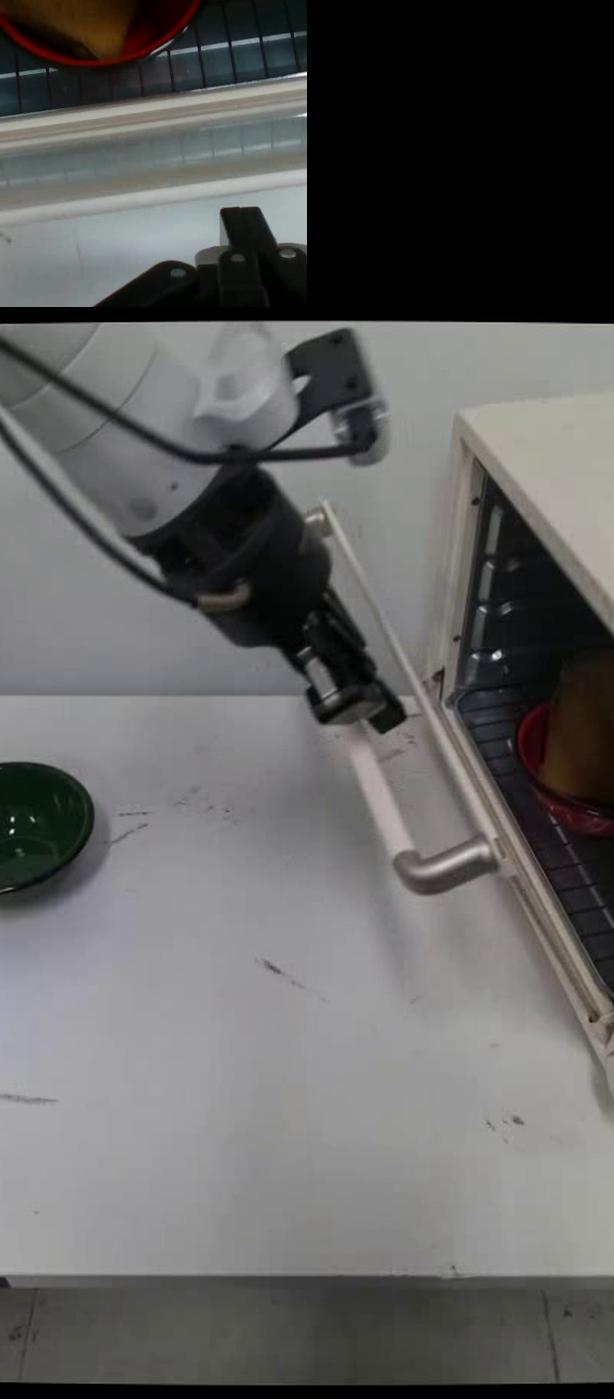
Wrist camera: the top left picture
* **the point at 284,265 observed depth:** 140 millimetres.
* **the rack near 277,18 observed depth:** 461 millimetres.
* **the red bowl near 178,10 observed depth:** 450 millimetres.
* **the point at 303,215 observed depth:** 405 millimetres.
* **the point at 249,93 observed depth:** 416 millimetres.
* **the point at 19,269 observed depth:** 410 millimetres.
